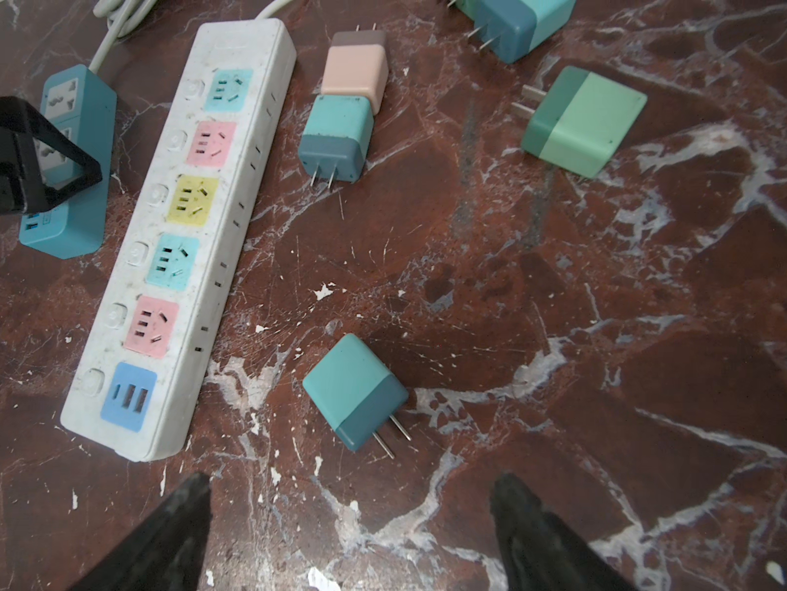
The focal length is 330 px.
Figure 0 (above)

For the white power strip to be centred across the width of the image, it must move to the right.
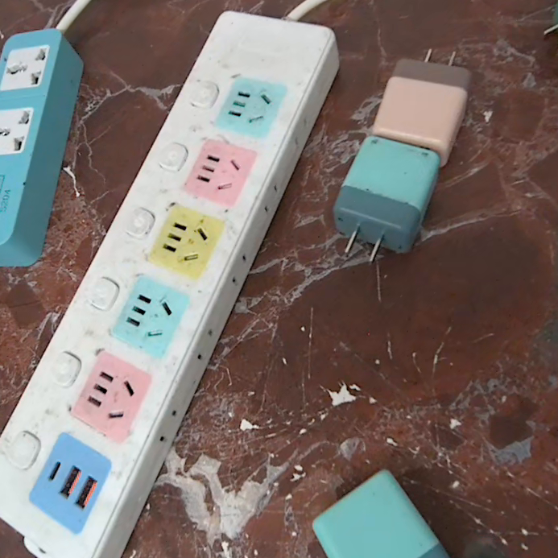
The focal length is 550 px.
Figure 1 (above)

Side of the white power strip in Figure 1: left.
